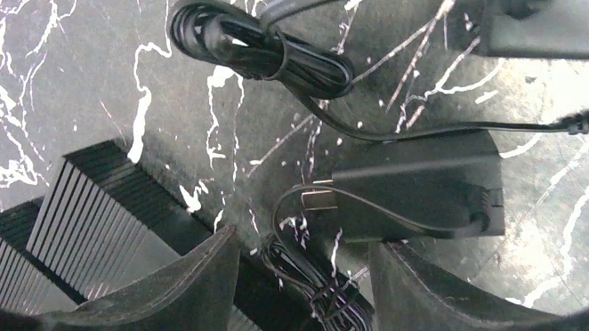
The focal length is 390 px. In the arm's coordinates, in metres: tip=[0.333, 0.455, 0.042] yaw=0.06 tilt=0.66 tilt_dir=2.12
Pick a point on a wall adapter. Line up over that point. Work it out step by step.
Wall adapter: pixel (421, 177)
Spot straight below the gripper: (317, 216)
Gap right in the image ≈ 0.042 m
Gap up in the image ≈ 0.028 m
Image right, in the arm's axes = (cos(yaw), sin(yaw)) = (cos(0.06), sin(0.06)) = (0.998, 0.060)
Image up, in the arm's axes = (-sin(yaw), cos(yaw)) = (-0.060, 0.998)
Move = gap right × image right + gap up × image up = 0.042 × (0.998, 0.060) + 0.028 × (-0.060, 0.998) = (0.040, 0.030) m
Target = tip + move = (0.333, 0.455) + (0.040, 0.030) = (0.373, 0.485) m
Distance to move = √(0.040² + 0.030²) = 0.050 m
Lined up before the move (within 0.02 m)? 0.050 ≥ 0.02, so no
